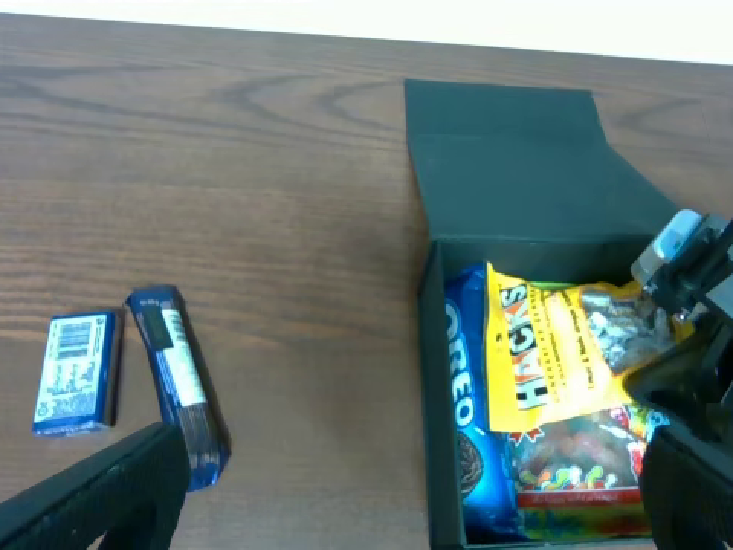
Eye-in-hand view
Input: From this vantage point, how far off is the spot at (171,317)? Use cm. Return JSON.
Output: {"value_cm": 35.0}
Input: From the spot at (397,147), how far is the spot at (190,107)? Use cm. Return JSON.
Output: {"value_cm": 19.6}
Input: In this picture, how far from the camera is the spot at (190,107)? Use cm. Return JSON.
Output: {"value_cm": 47.4}
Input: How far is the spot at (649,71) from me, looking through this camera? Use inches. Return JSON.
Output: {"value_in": 20.9}
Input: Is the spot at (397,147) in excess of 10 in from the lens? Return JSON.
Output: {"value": true}
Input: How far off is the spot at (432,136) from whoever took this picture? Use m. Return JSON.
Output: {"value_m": 0.466}
